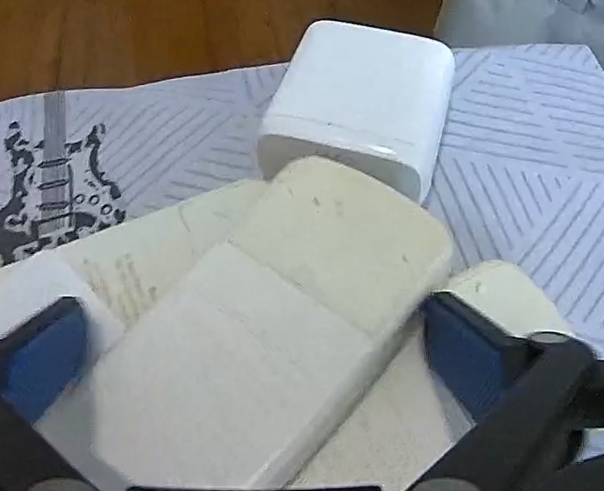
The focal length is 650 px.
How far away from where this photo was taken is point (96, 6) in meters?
1.415

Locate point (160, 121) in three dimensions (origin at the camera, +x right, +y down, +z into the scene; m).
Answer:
(-0.051, -0.045, 0.232)

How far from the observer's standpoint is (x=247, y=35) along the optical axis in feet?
4.272

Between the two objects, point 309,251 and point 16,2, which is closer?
point 309,251

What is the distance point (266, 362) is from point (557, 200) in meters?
0.114

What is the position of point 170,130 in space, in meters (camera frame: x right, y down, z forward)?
(-0.047, -0.041, 0.229)

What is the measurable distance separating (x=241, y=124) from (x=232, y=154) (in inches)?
0.54

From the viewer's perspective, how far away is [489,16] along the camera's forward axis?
569 millimetres

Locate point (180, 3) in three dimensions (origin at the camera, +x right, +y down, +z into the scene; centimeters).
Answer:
(-27.1, -53.7, 138.1)

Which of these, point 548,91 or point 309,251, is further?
point 548,91

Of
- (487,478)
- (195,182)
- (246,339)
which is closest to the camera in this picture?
(487,478)

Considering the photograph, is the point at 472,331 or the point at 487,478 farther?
the point at 472,331

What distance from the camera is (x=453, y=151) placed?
216mm

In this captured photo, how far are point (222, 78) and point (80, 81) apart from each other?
1165 millimetres

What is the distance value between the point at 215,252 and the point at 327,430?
0.169 feet

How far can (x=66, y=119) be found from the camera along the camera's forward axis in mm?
237

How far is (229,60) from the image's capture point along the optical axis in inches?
49.94

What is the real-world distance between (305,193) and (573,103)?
0.120 metres

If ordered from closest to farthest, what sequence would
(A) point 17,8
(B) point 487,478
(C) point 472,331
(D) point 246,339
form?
(B) point 487,478 → (C) point 472,331 → (D) point 246,339 → (A) point 17,8

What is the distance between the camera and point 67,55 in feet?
4.369

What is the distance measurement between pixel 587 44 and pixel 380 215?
630 mm

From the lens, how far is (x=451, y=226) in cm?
20.0

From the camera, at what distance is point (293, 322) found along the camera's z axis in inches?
5.94
